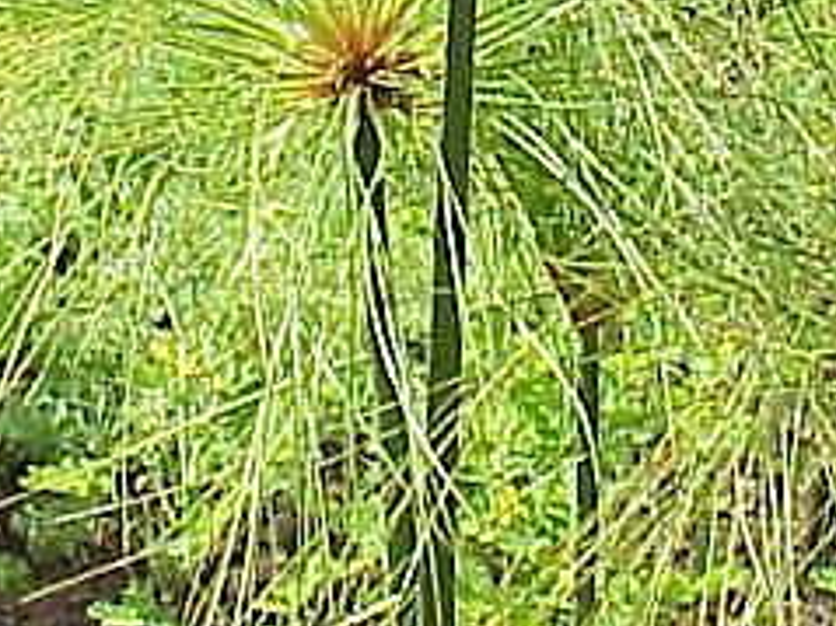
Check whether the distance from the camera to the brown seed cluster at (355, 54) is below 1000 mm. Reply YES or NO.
NO.
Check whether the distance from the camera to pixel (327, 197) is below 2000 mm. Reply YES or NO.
NO.
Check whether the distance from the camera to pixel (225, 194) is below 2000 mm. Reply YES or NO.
NO.
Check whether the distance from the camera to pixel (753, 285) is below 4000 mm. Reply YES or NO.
YES.
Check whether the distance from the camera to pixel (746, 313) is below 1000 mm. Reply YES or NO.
NO.
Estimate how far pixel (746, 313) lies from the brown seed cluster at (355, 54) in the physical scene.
My estimate is 29.5 cm.
